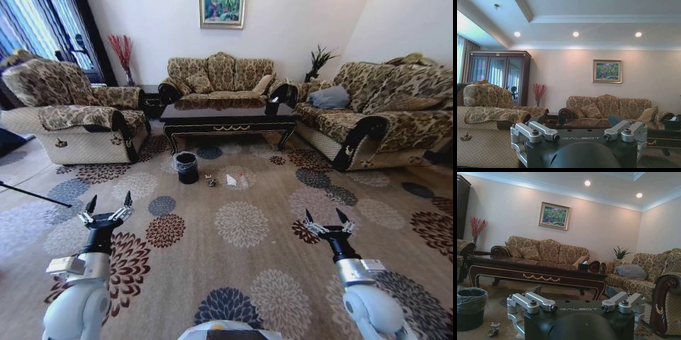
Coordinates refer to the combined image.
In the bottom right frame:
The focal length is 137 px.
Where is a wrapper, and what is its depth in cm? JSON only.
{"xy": [493, 332], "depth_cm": 96.0}
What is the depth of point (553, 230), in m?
3.573
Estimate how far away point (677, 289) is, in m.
1.208
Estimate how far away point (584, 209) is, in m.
3.678
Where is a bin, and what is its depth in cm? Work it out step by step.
Position in the image: (470, 307)
Edges: (472, 287), (472, 329)
Size in the image = 329 - 287 = 42 px
Physical size ≈ 32.8 cm
Distance = focal length · physical size / size in the image = 137 · 32.8 / 42 = 107.0 cm
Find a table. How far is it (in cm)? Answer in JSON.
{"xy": [538, 272], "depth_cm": 159.8}
